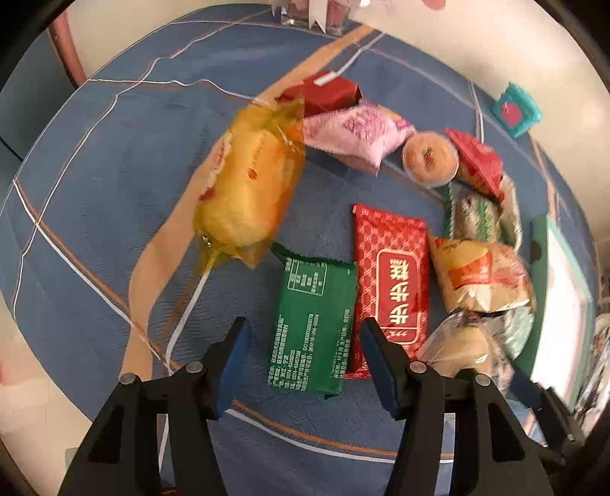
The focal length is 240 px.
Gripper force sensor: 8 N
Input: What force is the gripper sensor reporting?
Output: The gripper force sensor reports 8 N.
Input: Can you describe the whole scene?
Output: Packaged snacks in red, green, pink, yellow and orange wrappers lie on a round, dark blue surface patterned with white and tan lines. Most of them are clustered toward the centre and right, near a green-rimmed object with a pale inside. Black gripper parts reach in from the bottom of the view.
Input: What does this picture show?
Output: It shows an assortment of packaged snacks on a round, dark blue surface with pale and tan lines, seen from a gripper's camera.
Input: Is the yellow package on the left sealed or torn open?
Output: It looks sealed.
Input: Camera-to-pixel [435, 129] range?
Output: It's roughly 24.3 centimetres from the lens.
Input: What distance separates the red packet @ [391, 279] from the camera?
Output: It's about 17.5 centimetres away.
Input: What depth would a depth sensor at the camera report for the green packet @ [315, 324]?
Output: Estimated at 14.3 centimetres.
